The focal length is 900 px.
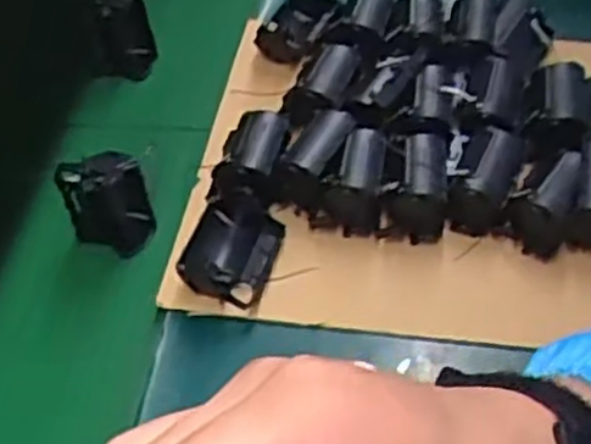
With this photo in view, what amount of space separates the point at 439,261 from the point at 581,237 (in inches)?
3.65

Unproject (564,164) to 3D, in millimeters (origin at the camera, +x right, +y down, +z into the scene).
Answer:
(176, -38, 584)

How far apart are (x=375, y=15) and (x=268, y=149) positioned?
163 mm

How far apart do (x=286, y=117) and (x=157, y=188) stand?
0.10 m

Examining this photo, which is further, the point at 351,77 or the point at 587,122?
the point at 351,77

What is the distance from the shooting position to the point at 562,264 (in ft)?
1.91

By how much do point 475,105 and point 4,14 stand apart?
0.69 meters

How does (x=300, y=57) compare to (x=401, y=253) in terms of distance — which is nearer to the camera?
(x=401, y=253)

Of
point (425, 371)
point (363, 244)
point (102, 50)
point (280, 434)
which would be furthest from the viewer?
point (102, 50)

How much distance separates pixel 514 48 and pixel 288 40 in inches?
6.67

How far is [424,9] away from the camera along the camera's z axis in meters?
0.67

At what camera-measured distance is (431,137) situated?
607 mm

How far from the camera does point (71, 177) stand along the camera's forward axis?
61.8cm

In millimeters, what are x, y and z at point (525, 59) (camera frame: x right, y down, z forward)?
(171, -121, 664)

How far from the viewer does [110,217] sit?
25.30 inches

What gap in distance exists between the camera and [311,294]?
1.912ft

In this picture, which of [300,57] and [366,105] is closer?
[366,105]

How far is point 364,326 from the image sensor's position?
57.1 cm

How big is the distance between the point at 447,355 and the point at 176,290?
0.587 feet

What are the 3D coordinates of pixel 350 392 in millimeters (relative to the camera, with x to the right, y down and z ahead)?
(15, 45, 240)

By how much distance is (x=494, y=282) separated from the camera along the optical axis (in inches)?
22.75

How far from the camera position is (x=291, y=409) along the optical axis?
234 millimetres

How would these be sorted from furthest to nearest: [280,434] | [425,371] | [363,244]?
[363,244]
[425,371]
[280,434]
